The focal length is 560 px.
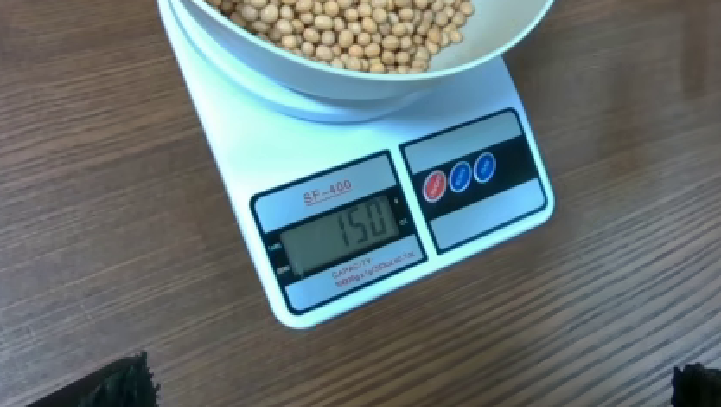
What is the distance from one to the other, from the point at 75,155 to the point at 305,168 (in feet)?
0.326

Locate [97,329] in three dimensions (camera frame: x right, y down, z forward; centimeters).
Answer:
(-10.8, 5.3, 24.8)

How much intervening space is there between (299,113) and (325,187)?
0.035 m

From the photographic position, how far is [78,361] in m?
0.245

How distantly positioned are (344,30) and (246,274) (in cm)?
11.7

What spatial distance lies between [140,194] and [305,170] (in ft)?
0.241

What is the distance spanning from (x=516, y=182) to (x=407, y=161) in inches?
2.34

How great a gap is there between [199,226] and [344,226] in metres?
0.065

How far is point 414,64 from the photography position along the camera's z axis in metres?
0.245

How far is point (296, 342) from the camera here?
263 mm

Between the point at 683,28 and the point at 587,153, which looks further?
the point at 683,28

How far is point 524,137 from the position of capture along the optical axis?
28.3 centimetres

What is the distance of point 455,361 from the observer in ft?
0.904

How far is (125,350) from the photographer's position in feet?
0.817

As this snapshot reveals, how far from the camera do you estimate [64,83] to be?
0.866ft

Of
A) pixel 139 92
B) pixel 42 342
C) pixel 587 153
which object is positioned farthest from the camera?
pixel 587 153

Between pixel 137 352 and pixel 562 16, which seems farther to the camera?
pixel 562 16

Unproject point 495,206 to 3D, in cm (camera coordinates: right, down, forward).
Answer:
(6.8, 0.2, 27.7)

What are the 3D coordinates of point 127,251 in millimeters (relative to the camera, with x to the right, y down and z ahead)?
(-100, 21, 256)

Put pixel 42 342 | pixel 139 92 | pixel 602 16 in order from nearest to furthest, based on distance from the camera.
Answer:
pixel 42 342
pixel 139 92
pixel 602 16

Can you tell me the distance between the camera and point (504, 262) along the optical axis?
29.0 cm

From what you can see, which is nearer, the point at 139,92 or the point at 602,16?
the point at 139,92

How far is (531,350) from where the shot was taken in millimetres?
284
